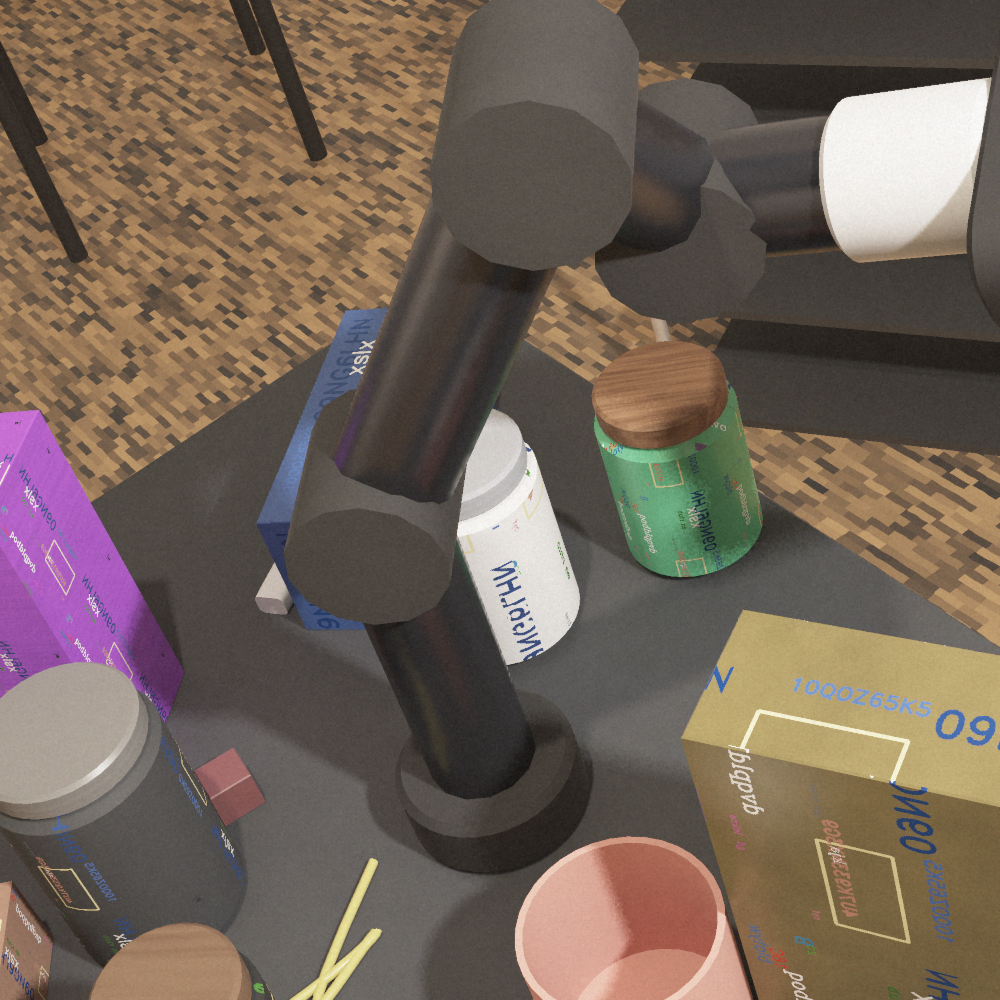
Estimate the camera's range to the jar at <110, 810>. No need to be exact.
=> 81 cm
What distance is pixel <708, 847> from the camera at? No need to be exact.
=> 86 cm
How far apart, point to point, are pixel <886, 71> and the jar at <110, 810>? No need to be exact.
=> 144 cm
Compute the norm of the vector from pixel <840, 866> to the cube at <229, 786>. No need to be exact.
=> 36 cm
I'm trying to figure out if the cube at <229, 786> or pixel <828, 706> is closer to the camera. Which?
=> Pixel <828, 706>
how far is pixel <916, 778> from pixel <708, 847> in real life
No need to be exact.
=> 25 cm
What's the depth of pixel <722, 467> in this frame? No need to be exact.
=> 93 cm
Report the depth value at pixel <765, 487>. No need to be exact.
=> 208 cm
